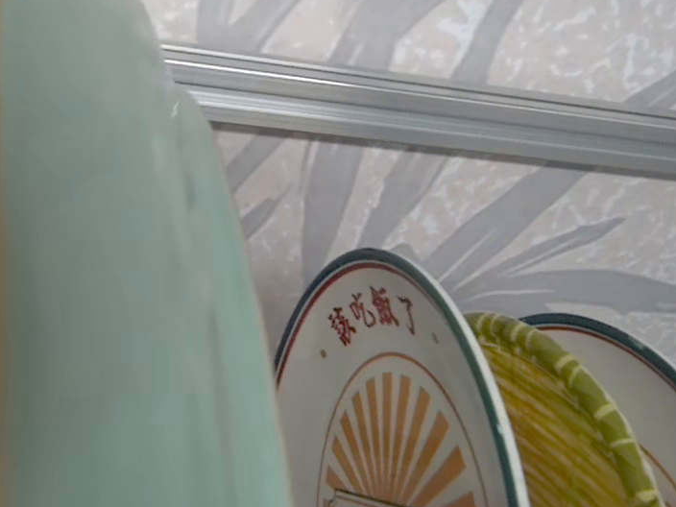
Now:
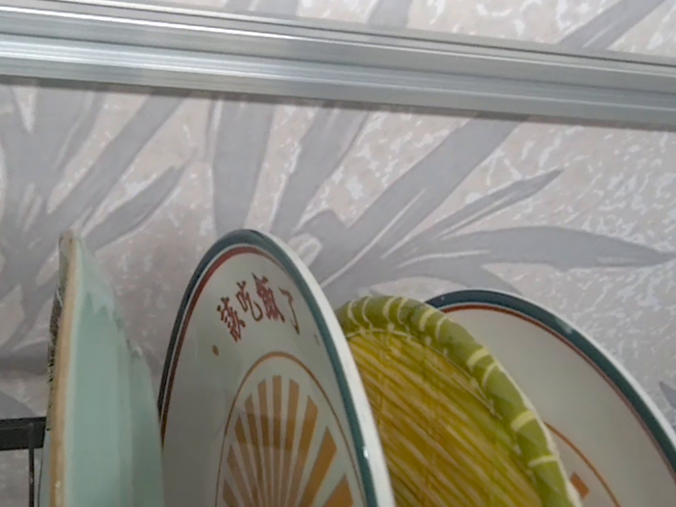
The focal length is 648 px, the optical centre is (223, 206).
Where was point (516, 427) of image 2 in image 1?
[598, 417]
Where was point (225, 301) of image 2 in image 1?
[337, 310]
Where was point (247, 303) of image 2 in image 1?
[360, 312]
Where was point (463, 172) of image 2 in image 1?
[531, 215]
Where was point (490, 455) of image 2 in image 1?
[573, 444]
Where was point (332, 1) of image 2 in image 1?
[421, 59]
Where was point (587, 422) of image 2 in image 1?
[656, 426]
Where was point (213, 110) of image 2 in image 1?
[309, 150]
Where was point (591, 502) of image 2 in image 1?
[660, 495]
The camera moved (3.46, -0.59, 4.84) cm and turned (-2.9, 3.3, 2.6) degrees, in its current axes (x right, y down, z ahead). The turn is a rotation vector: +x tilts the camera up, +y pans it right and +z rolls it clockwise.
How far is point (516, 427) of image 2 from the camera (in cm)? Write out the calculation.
Match in image 1: (598, 417)
Lens distortion: small, but non-square pixels can throw off triangulation
Depth by eye ≈ 16.5 cm
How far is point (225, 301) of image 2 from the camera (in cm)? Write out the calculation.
Match in image 1: (337, 310)
Lens distortion: small
Corrected for the turn = (337, 310) rotated by (2.9, -3.3, -2.6) degrees = (302, 272)
Parallax in x = 302 − 225 = 77 px
Pixels from centre = 302 − 223 = 79 px
Depth = (focal length × move right − pixels from centre × move ahead) / parallax = (648 × 3.46 − 79 × 4.84) / 77 = (2242.08 − 382.36) / 77 = 1859.72 / 77 = 24.2 cm
